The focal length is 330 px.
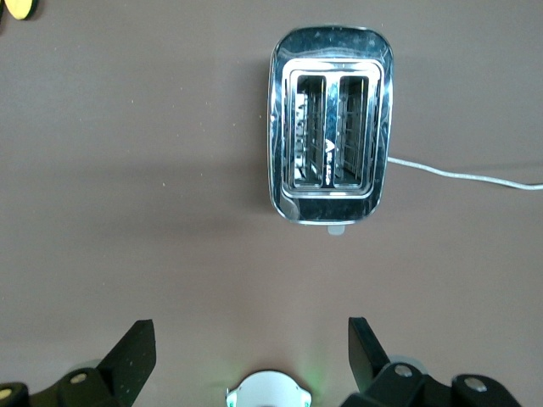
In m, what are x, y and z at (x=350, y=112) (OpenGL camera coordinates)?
(0.106, 0.127, -0.450)

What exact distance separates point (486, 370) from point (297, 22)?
2.664 ft

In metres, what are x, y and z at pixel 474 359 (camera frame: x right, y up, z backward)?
(0.437, -0.336, -0.707)

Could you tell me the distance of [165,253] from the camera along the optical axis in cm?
64.7

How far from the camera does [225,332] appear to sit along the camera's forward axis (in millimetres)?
693

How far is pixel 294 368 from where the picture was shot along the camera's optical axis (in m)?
0.715

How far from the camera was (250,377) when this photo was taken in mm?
720

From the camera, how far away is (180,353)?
0.707 m

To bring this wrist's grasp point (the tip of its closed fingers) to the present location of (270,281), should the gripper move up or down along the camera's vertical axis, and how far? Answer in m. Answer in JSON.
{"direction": "down", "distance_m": 0.096}

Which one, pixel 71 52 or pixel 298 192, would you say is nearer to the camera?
pixel 298 192

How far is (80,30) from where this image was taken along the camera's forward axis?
0.545m

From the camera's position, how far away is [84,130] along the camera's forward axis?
587mm

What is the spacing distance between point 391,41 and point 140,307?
692 millimetres

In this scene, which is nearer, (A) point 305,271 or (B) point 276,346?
(A) point 305,271

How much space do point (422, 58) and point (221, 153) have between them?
381mm

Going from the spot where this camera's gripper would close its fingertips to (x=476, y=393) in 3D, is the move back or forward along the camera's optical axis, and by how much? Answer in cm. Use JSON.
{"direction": "back", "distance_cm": 7.3}

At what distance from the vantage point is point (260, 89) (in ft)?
1.858

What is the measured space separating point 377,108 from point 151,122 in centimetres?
39.0

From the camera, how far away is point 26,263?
65.5 cm

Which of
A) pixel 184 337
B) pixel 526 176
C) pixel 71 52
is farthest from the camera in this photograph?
pixel 184 337

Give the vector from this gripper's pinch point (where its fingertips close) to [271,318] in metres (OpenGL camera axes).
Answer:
(0.006, -0.177, -0.519)

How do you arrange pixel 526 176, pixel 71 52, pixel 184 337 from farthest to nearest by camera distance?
pixel 184 337 > pixel 526 176 > pixel 71 52

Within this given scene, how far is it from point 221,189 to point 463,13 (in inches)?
19.93

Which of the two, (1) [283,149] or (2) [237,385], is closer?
(1) [283,149]

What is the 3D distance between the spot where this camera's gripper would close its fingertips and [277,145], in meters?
0.285

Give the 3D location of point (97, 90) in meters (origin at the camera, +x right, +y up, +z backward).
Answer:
(-0.308, 0.200, -0.569)

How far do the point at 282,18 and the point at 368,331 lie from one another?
542 millimetres
